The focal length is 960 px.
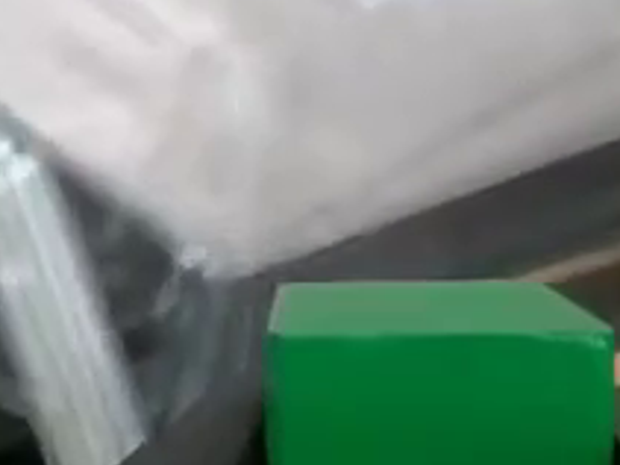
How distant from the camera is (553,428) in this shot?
8.1 cm

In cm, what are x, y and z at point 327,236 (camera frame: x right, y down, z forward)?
(0.6, 0.2, 30.3)

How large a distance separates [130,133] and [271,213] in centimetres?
5.1

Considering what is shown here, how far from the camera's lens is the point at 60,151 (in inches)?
11.05

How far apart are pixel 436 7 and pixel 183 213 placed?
0.109 meters

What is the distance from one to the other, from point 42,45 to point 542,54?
0.129 meters

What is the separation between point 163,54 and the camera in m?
0.249

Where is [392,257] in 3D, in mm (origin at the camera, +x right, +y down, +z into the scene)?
(26, 8, 300)

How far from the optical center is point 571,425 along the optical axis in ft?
0.264

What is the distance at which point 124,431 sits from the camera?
0.856ft

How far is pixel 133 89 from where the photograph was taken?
0.259 meters

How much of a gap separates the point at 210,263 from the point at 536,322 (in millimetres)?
237

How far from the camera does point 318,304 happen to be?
9.6 centimetres

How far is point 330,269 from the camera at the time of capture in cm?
30.9

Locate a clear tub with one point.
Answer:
[27,354]
